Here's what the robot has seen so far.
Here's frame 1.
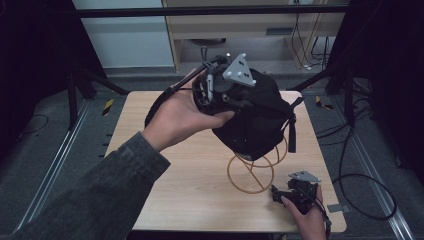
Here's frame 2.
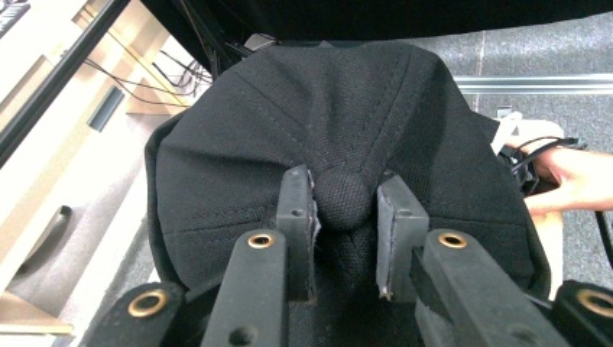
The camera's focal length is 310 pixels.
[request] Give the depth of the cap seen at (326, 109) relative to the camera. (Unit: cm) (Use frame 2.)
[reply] 10.5 cm
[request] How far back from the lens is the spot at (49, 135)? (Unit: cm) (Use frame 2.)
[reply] 118.1 cm
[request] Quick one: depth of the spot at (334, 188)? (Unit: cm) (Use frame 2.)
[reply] 8.9 cm
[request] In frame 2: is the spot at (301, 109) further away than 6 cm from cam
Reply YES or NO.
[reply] YES
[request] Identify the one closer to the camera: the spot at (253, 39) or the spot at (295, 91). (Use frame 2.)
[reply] the spot at (295, 91)
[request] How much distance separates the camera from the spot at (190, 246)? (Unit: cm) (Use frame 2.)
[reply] 10.6 cm
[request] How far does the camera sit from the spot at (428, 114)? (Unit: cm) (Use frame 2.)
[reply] 11.3 cm
